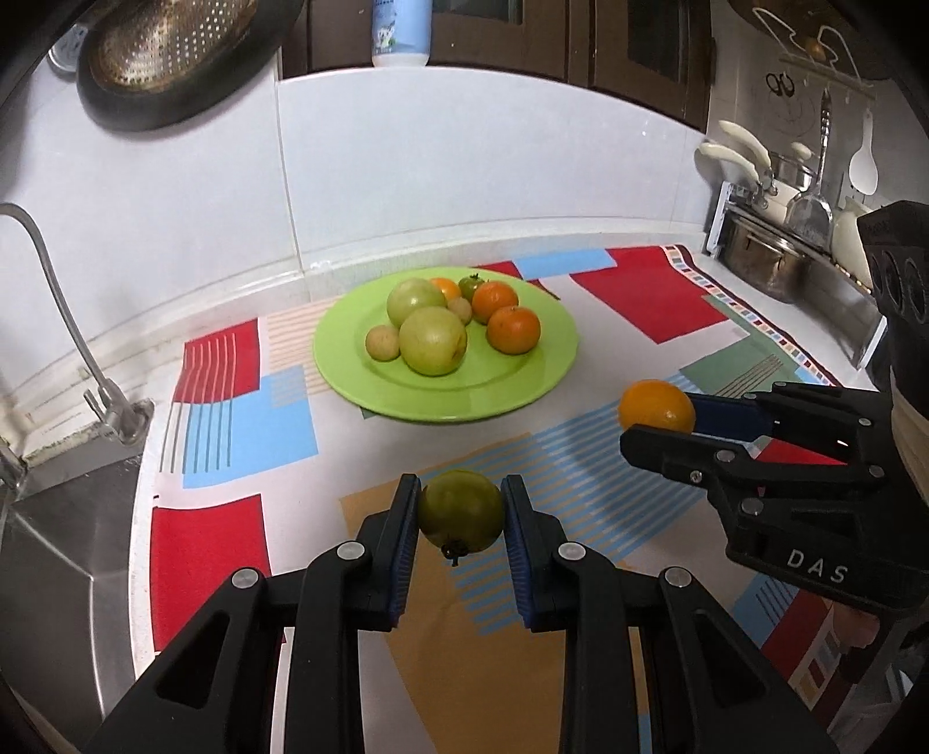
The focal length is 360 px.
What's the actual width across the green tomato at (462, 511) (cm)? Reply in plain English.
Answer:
Side to side, the width of the green tomato at (462, 511) is about 2.7 centimeters.
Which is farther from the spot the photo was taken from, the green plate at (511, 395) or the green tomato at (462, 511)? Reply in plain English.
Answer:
Checking the green plate at (511, 395) against the green tomato at (462, 511), the farther from the camera turns out to be the green plate.
